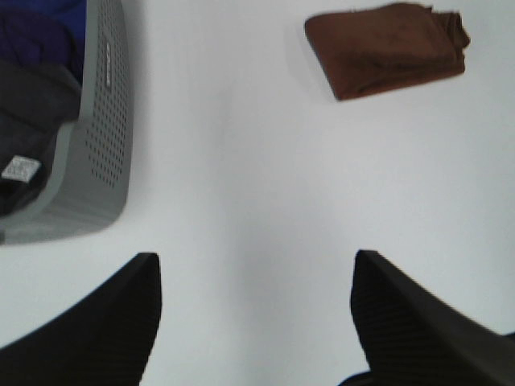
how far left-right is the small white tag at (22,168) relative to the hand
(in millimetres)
For the small white tag at (22,168): 254 millimetres left.
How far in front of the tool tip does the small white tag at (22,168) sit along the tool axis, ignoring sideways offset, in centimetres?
31.8 centimetres more.
